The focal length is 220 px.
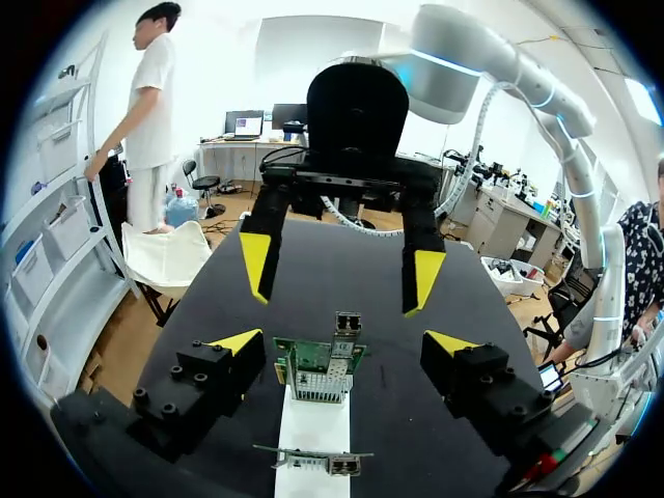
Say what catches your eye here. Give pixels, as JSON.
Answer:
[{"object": "optical module", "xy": [347, 323]}]

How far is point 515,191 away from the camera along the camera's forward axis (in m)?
2.10

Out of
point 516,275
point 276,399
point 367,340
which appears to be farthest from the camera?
point 516,275

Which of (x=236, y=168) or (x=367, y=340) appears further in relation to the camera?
(x=236, y=168)

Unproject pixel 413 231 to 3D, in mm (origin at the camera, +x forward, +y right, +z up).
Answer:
(140, 48, 15)

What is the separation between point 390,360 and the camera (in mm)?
289

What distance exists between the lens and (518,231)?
149.0 cm

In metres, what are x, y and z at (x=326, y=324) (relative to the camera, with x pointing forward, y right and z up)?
(0.330, -0.025, -0.110)

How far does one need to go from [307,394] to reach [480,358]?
19.5 cm

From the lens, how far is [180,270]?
906 mm

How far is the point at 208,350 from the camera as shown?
0.213 ft

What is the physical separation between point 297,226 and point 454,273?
414 mm

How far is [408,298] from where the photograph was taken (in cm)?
13.0

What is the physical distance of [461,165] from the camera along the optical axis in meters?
1.95

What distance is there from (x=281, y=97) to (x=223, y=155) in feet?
3.74

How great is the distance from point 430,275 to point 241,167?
318.3 centimetres

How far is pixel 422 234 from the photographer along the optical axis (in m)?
0.14

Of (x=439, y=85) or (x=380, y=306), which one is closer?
(x=439, y=85)
